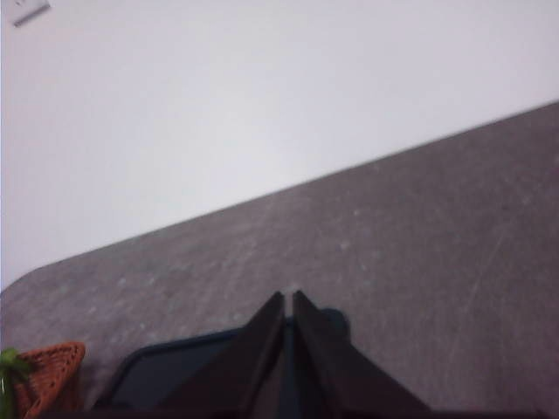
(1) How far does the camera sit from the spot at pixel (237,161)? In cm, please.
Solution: Maybe 77.5 centimetres.
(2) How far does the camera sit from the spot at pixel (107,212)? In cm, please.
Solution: Maybe 87.5 centimetres.
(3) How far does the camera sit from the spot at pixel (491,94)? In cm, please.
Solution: Maybe 65.7 centimetres.
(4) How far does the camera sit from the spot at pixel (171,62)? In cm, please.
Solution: Maybe 70.9 centimetres.
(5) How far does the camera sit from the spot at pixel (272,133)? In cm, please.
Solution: Maybe 74.0 centimetres.
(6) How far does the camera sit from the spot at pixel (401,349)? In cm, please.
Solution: Maybe 32.9 centimetres.
